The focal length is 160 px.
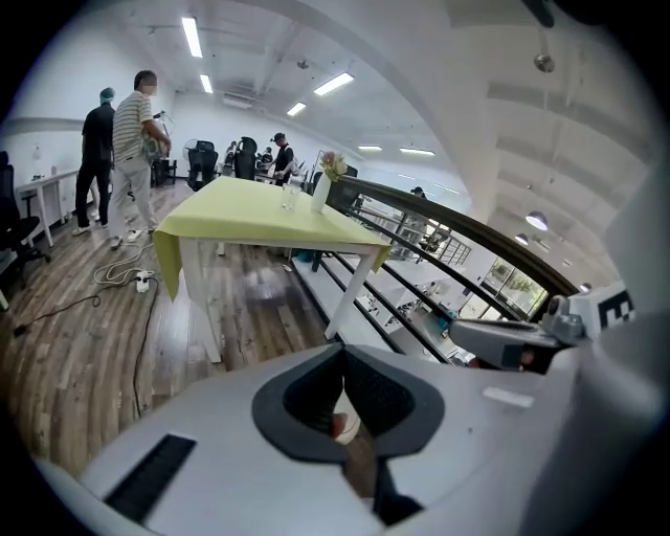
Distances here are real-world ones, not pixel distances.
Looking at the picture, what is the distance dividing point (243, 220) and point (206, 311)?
382 millimetres

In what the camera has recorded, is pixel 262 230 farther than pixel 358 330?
No

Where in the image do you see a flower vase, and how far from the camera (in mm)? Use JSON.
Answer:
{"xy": [321, 191], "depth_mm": 775}

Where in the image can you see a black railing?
(450,226)

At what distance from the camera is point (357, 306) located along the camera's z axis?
1.11 meters

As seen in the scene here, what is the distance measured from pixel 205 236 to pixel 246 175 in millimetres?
1535

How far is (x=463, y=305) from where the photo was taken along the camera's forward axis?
5406mm

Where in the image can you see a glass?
(288,197)

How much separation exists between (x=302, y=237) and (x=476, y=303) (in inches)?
305.14

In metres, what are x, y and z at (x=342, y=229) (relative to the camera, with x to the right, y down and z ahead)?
(0.023, -0.161, 0.656)

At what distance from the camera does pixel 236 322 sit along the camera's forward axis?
92.8cm

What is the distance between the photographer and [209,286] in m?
1.09

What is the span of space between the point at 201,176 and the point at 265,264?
2.50m

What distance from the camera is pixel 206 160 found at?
2.03m

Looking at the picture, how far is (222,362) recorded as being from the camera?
0.68 m

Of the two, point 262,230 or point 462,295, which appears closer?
point 262,230

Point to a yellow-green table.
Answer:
(262,215)

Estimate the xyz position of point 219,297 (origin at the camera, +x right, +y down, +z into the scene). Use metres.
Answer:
(-0.902, 0.229, 1.036)

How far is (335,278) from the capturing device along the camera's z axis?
4.446ft

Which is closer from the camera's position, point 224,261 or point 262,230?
point 262,230

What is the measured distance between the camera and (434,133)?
1.50m
